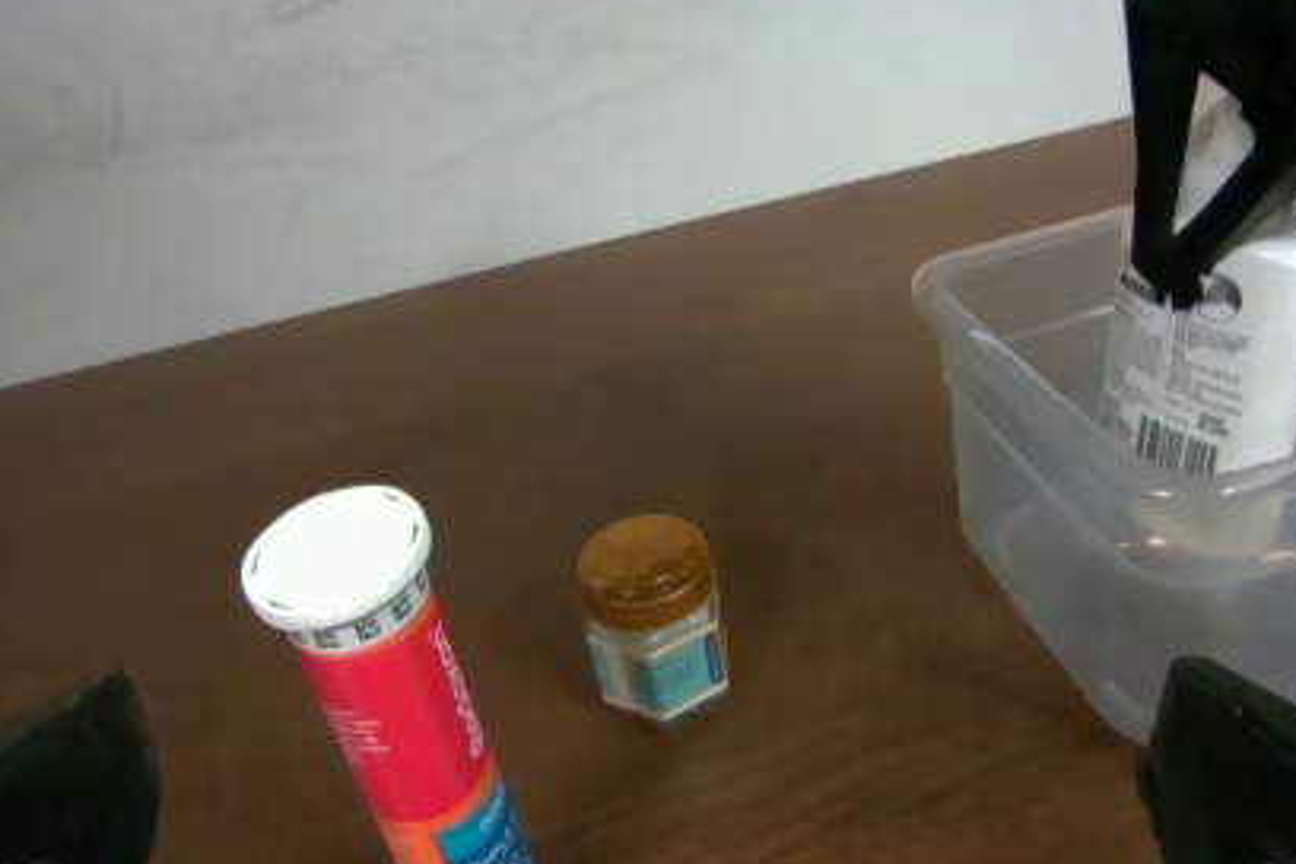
If the goal is to get the white cap near (344,547) farther from the photo's vertical midline, should I tap its left or right side?
right
For the white bottle near (1211,366) to have a smaller x coordinate than the white cap near (344,547), which way must the x-axis increase across the image: left or right?
left
Suppose the white bottle near (1211,366) and the white cap near (344,547) traded spots. Would the white bottle near (1211,366) then be nearer the camera than the white cap near (344,547)?
yes
Would the test x > width / 2 evaluate to true for the white bottle near (1211,366)?
yes
